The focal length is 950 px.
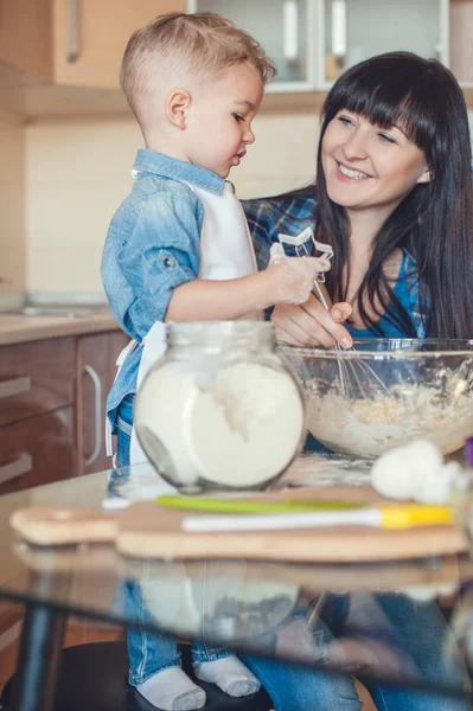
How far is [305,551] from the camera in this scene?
64cm

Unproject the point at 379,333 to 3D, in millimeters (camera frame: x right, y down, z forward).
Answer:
(238, -36, 1566)

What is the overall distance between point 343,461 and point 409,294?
0.72 metres

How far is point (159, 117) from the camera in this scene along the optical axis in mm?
1262

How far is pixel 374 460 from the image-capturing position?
3.18 ft

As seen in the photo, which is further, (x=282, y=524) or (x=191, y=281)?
(x=191, y=281)

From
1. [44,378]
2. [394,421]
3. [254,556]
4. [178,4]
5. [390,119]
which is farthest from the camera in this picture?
[178,4]

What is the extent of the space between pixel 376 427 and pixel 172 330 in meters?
0.28

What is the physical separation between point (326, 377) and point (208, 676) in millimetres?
377

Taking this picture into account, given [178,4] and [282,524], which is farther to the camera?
[178,4]

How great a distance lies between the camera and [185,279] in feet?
3.63

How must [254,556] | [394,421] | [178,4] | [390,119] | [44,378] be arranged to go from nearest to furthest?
[254,556]
[394,421]
[390,119]
[44,378]
[178,4]

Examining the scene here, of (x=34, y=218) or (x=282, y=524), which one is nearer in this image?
(x=282, y=524)

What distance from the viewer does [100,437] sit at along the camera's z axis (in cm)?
288

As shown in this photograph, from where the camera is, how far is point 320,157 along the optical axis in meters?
1.64

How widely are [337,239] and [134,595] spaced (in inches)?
46.4

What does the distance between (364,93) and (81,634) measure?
5.24ft

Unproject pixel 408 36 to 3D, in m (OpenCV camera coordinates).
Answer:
(0.57, -1.06, 3.14)

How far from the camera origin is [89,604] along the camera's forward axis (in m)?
0.58

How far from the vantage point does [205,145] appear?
1264 mm

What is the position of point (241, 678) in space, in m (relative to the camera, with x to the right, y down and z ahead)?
(0.01, 0.36, 1.04)

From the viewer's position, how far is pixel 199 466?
2.39 feet

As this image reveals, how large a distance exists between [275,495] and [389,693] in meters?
0.39
